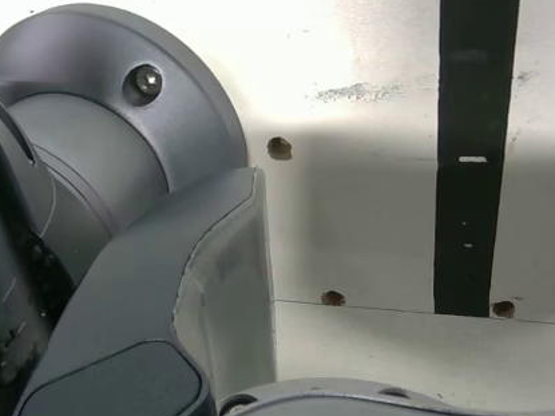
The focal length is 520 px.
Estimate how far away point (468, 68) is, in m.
0.149
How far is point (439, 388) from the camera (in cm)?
22.9
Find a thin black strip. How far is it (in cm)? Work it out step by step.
Location: (476, 102)
Endpoints: (438, 107), (509, 108)
Apparent size = √((509 - 438)² + (108 - 107)²) = 71 px
Actual size ≈ 2.0 cm
Depth = focal length · actual size / apparent size = 520 · 2.0 / 71 = 14.6 cm
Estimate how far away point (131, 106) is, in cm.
16.3
